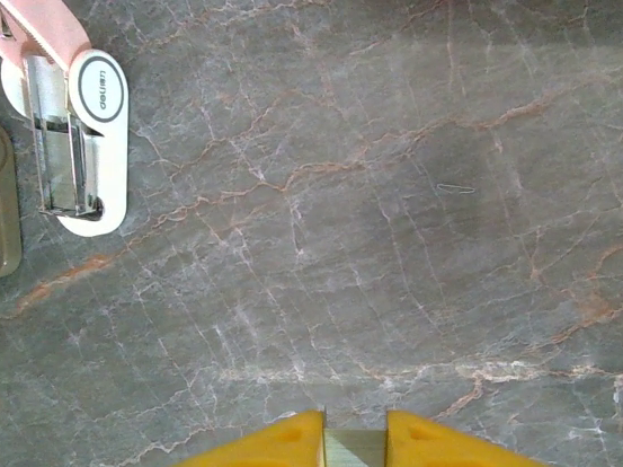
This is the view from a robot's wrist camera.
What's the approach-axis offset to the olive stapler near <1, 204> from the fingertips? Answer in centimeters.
Approx. 9.7 cm
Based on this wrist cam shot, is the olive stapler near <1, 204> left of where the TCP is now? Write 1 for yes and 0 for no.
1
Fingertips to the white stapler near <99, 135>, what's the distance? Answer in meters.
Approx. 0.136 m
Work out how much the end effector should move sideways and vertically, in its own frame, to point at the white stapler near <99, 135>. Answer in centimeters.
Left: 9.1 cm and up: 4.7 cm
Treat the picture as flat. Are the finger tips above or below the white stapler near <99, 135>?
Below
